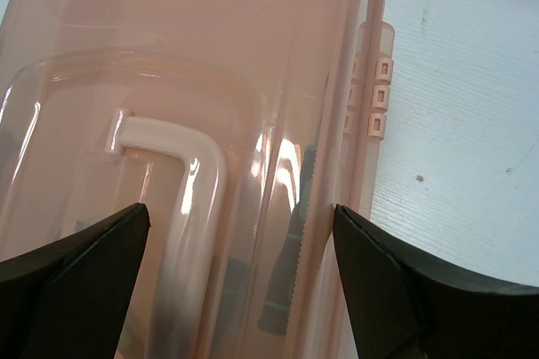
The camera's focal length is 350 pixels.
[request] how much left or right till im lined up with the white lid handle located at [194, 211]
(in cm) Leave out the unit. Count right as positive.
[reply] -2
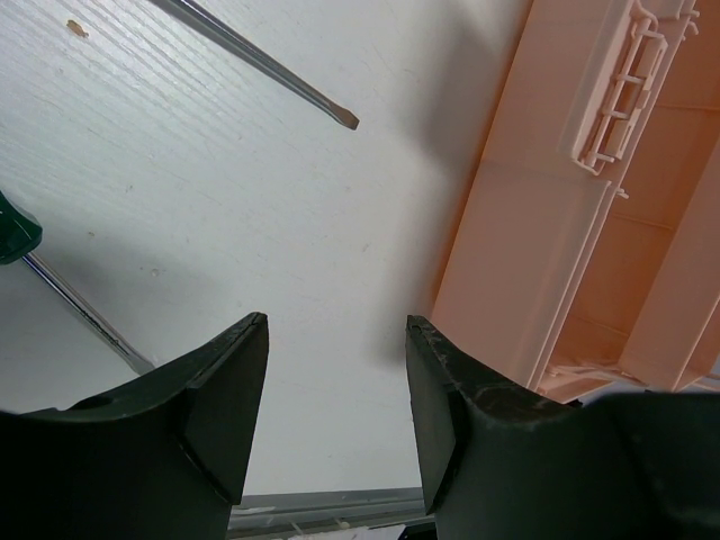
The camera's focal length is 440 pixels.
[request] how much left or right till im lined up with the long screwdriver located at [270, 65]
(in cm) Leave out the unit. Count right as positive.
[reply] -4
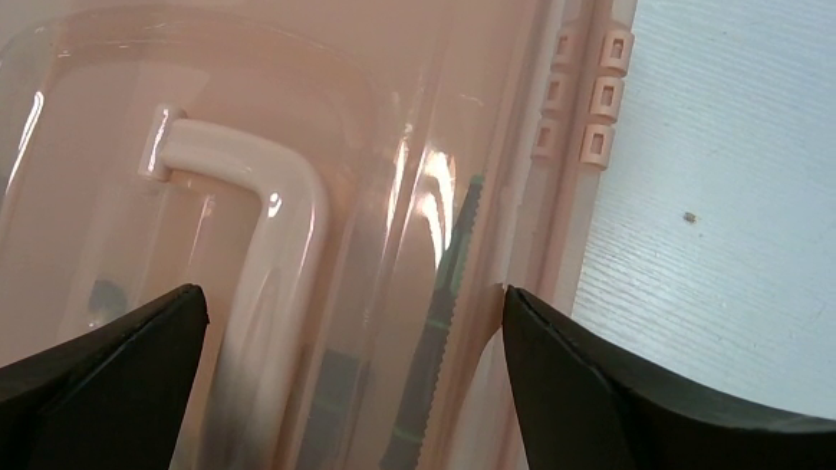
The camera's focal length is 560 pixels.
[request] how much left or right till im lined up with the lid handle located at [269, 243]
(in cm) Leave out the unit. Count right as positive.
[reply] -2
